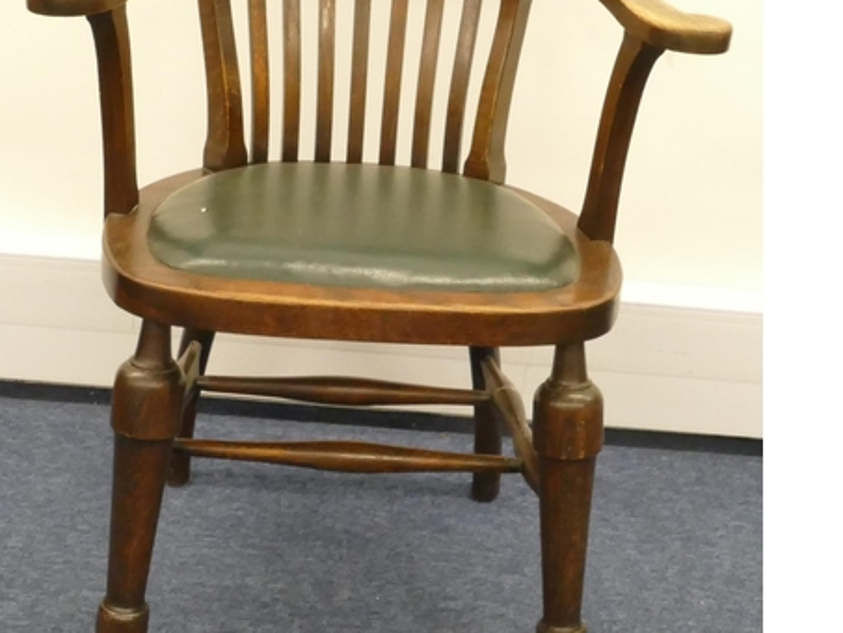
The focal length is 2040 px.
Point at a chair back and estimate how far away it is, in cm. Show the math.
Pixel: (363, 8)
Endpoints: (200, 8), (531, 0)
Size in pixels = √((531 - 200)² + (8 - 0)²) = 331 px
Real size ≈ 35.9 cm
Depth = focal length × real size / size in pixels = 2040 × 35.9 / 331 = 221.3 cm
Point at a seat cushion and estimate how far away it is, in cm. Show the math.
Pixel: (361, 231)
Endpoints: (153, 216), (574, 246)
Size in pixels = √((574 - 153)² + (246 - 216)²) = 422 px
Real size ≈ 40.7 cm
Depth = focal length × real size / size in pixels = 2040 × 40.7 / 422 = 196.7 cm
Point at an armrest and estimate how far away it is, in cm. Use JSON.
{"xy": [635, 4], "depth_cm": 192.3}
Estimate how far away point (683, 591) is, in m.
2.304
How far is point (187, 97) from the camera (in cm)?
253.8
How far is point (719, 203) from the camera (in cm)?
256.8
